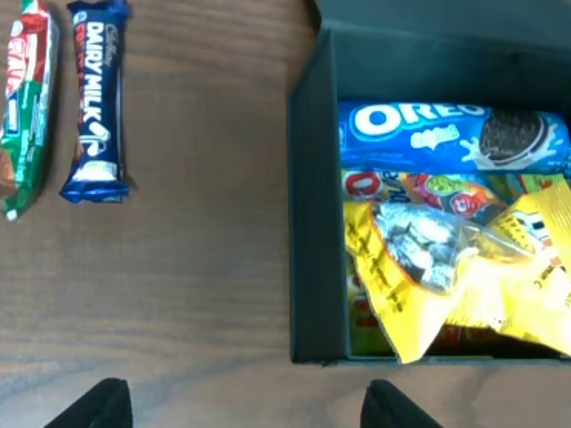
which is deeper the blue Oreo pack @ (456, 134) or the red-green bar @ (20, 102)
blue Oreo pack
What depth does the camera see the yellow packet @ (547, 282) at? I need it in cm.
28.2
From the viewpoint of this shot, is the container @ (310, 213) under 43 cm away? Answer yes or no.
Yes
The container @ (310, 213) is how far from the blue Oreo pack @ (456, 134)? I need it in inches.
4.3
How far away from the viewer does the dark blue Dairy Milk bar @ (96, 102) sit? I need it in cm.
28.8
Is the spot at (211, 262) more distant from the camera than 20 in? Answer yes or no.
No
